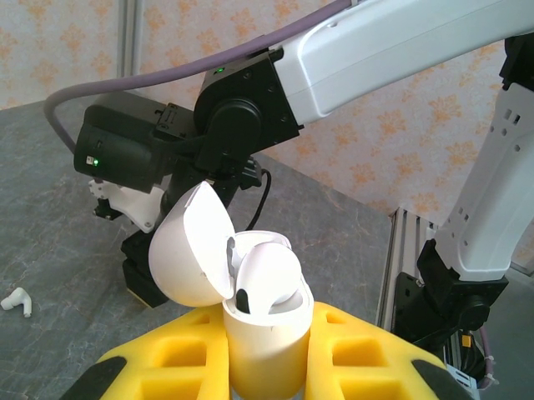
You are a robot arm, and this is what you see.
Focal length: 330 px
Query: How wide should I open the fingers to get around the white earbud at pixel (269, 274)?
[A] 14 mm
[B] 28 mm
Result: A
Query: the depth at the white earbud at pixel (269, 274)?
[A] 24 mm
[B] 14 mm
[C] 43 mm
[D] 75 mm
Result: D
